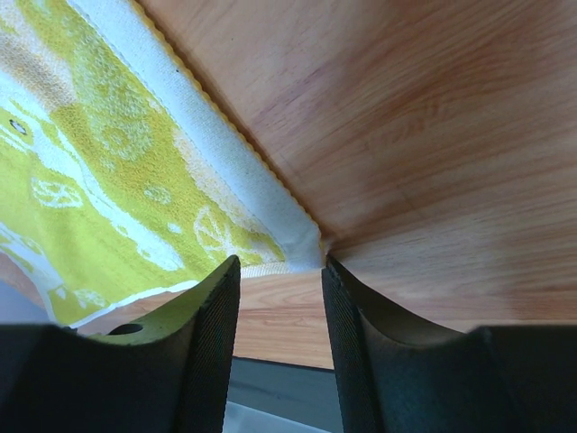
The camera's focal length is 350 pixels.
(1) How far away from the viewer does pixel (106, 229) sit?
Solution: Estimated at 209mm.
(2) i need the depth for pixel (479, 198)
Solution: That's 94mm.
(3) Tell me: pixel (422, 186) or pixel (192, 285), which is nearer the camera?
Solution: Pixel (422, 186) is closer.
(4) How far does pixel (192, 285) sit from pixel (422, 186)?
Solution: I'd say 157mm.
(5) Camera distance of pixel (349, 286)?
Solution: 103mm.
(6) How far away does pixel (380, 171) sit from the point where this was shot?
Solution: Around 102mm.
